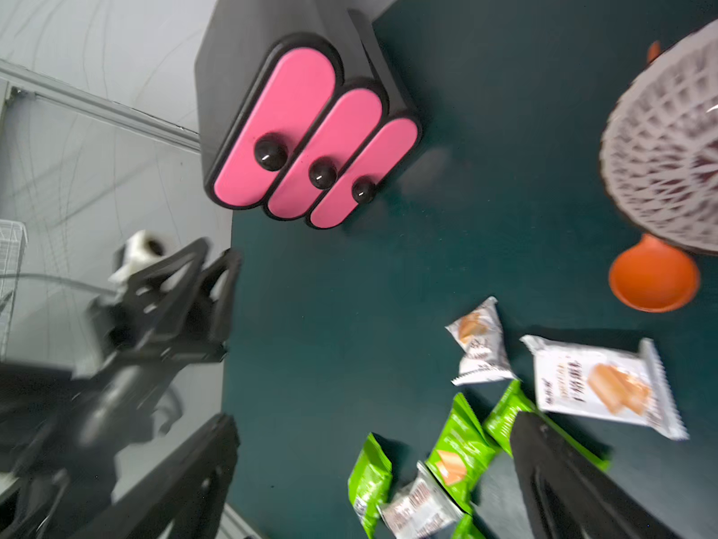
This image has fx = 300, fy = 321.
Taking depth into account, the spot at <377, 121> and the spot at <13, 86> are 65.1 cm apart.
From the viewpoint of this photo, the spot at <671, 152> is 18.5 cm away.
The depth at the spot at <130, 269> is 24.5 cm.
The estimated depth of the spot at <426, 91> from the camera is 35.7 cm.
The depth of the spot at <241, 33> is 30.4 cm.
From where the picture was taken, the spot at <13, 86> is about 51.5 cm away.
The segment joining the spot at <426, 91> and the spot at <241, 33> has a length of 20.8 cm.
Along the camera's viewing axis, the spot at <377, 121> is 31.1 cm out.
